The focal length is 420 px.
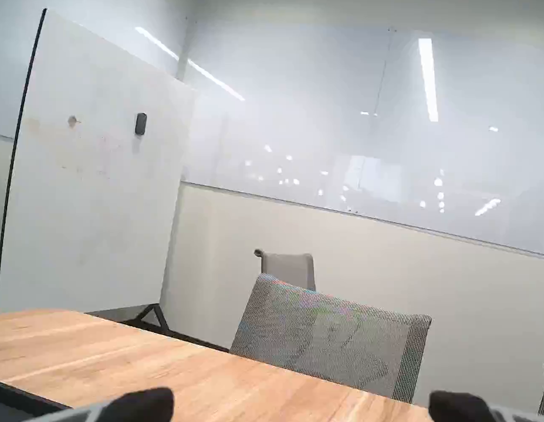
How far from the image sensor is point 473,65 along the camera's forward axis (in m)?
2.436

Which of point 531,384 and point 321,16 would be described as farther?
point 321,16

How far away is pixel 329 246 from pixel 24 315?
78.37 inches

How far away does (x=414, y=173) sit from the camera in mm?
2492

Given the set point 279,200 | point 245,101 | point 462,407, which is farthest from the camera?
point 245,101

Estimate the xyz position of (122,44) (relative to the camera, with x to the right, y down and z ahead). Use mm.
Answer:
(-932, -1047, 2643)

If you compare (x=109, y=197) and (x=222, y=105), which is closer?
(x=109, y=197)

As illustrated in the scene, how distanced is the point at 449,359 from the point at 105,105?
2.413m

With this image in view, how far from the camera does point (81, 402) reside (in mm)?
541

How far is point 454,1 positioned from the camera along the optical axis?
2525 millimetres

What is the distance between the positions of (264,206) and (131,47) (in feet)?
4.322

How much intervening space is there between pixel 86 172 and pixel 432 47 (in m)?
2.151

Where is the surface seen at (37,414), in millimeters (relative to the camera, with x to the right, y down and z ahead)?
(-156, 127, 243)

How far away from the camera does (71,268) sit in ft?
7.129

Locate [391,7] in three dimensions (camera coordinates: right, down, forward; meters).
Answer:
(0.753, -1.324, 2.677)

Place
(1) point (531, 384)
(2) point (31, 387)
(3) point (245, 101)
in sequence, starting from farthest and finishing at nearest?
1. (3) point (245, 101)
2. (1) point (531, 384)
3. (2) point (31, 387)

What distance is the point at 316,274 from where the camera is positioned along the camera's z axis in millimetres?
2645

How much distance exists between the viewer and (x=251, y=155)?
293.0cm

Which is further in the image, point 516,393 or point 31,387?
point 516,393

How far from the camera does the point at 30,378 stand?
58.4 centimetres

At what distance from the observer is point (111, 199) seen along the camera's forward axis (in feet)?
7.783

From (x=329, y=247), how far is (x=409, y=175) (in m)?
0.663

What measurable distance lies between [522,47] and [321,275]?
6.044 feet
